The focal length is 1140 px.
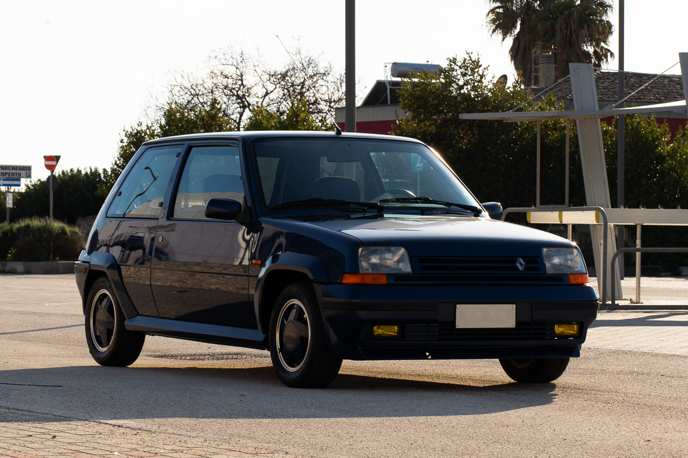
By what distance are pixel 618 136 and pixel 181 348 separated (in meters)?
24.3

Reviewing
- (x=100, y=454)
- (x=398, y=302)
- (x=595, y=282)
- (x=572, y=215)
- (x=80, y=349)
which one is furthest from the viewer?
(x=595, y=282)

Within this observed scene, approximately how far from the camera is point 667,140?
1510 inches

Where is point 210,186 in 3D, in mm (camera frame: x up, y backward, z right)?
(313, -8469, -992)

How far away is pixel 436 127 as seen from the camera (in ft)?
137

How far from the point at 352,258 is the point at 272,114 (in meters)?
42.0

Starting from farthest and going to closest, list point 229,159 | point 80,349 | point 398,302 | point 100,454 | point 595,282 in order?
point 595,282 → point 80,349 → point 229,159 → point 398,302 → point 100,454

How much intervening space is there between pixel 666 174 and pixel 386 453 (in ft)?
108

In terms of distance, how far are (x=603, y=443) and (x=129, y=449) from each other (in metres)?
2.28

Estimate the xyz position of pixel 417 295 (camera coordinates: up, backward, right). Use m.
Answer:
(-0.40, -6.88, 0.44)

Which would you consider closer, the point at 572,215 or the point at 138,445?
the point at 138,445

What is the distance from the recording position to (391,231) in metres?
7.15

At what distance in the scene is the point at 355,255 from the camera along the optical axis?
6.89 m

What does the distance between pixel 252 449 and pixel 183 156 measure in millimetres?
4024

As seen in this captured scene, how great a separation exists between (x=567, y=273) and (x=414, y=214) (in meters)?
1.20

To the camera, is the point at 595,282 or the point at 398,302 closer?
the point at 398,302

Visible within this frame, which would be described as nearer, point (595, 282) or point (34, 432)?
point (34, 432)

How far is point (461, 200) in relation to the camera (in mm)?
8383

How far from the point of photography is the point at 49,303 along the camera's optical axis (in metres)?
18.1

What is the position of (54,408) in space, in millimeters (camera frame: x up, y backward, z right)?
(-1036, -6598, -1673)

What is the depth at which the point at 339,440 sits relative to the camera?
5.57 meters

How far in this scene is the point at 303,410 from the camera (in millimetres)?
6453

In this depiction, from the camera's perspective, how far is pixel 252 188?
7.97 meters
